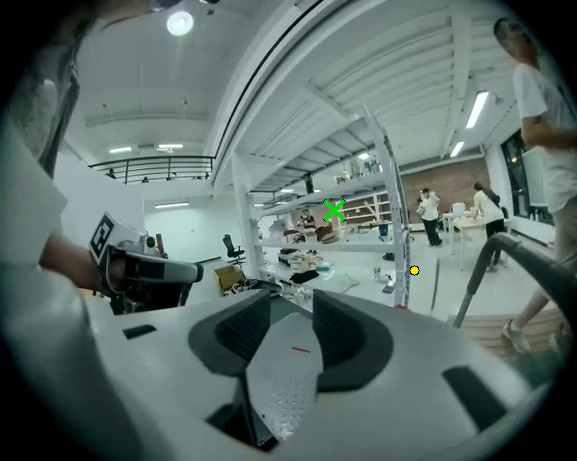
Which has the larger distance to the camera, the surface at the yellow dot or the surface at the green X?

surface at the green X

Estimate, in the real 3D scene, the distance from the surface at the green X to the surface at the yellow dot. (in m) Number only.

4.83

